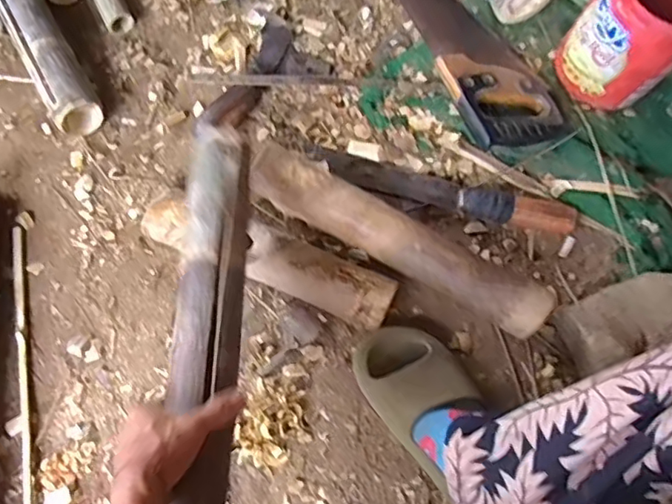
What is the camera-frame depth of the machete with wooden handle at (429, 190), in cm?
72.4
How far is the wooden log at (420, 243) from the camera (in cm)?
69.3
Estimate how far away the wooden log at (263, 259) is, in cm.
70.6
